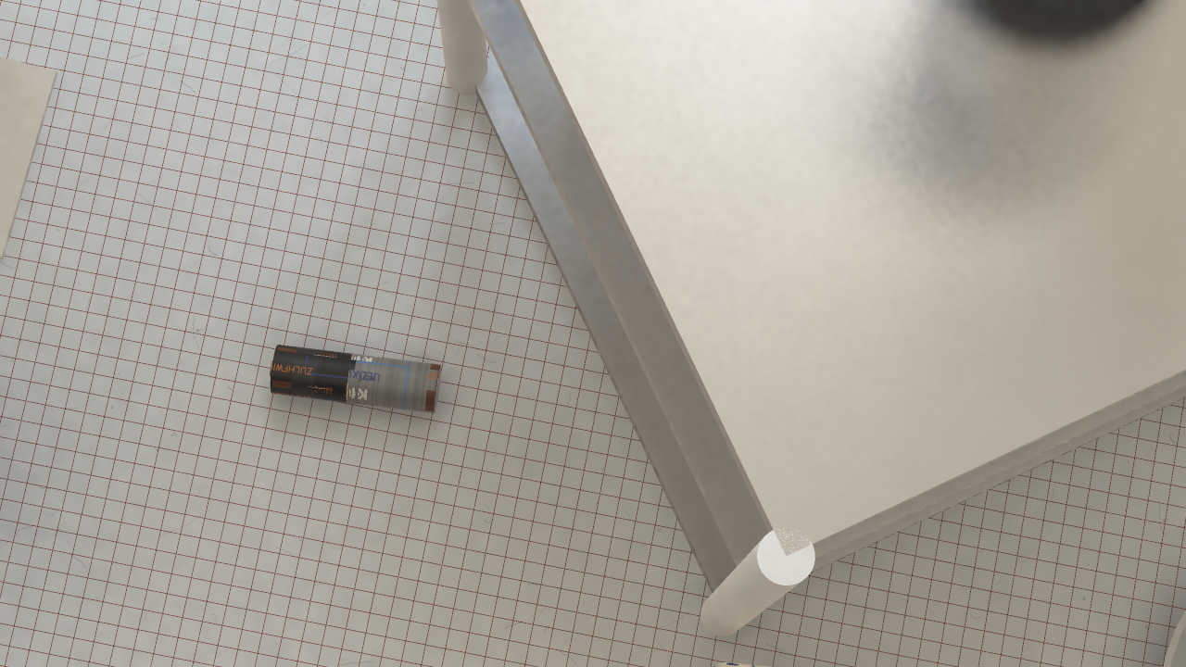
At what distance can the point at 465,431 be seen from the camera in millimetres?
1093

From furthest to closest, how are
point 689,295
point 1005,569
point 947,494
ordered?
point 1005,569 > point 947,494 > point 689,295

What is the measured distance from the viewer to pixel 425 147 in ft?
3.655

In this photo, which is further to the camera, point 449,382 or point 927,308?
point 449,382

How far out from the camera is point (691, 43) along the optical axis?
2.743 ft

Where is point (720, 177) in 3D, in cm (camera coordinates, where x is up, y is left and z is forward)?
(5.1, -4.1, 82.8)

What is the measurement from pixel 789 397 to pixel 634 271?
0.510 ft

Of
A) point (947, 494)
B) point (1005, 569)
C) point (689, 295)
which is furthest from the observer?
point (1005, 569)

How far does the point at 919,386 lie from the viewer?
818 mm

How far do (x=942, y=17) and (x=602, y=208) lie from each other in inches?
6.88

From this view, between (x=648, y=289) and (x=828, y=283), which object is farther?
(x=648, y=289)

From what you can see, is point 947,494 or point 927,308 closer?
point 927,308

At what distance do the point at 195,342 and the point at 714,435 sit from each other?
26.4cm

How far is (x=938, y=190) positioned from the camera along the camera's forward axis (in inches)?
32.65

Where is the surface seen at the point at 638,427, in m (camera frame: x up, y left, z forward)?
(-0.040, -0.019, 1.082)

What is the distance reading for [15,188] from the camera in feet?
3.619

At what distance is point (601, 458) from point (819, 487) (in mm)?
289

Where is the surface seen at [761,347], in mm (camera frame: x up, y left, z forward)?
(-5, -54, 819)

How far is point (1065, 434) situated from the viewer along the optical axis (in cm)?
95.1

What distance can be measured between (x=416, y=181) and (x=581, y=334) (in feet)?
0.323

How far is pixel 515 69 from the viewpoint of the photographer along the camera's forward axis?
0.970m

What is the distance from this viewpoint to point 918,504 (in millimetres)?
945

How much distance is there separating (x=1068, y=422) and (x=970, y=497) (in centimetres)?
27.3
